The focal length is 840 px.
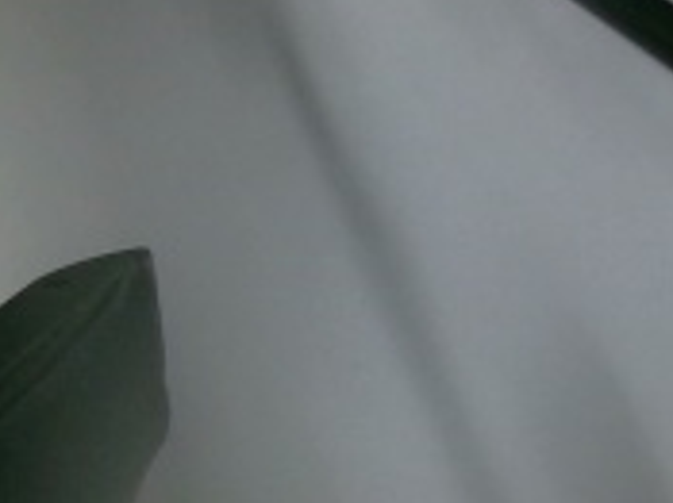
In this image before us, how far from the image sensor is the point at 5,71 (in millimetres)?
243

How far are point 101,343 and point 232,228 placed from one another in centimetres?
12.5

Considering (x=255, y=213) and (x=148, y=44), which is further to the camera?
(x=148, y=44)

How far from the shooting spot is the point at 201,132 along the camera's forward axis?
0.222 m

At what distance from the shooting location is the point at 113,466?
0.280ft

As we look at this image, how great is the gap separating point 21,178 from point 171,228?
0.044m

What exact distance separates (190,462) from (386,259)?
61 millimetres

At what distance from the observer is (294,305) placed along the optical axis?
196 mm

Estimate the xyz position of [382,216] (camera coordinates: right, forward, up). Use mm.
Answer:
(12, 201, 8)

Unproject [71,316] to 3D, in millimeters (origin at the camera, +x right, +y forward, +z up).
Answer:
(-24, 81, -6)

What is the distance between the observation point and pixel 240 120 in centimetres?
22.2

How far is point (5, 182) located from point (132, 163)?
1.27 inches

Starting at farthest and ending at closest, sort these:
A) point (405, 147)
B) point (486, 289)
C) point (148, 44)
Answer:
point (148, 44) > point (405, 147) > point (486, 289)

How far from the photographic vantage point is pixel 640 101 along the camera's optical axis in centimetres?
20.2

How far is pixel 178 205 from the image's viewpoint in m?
0.213

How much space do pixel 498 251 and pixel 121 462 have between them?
0.400ft

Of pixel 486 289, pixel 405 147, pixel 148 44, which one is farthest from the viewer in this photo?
pixel 148 44

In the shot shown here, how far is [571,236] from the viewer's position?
0.190m

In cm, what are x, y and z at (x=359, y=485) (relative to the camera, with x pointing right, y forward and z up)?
(0.5, 17.5, -4.8)

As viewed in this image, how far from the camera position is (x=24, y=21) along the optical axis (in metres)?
0.251

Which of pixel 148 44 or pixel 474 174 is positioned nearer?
pixel 474 174

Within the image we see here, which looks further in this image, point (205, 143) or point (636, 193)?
point (205, 143)

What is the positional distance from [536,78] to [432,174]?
0.038 metres
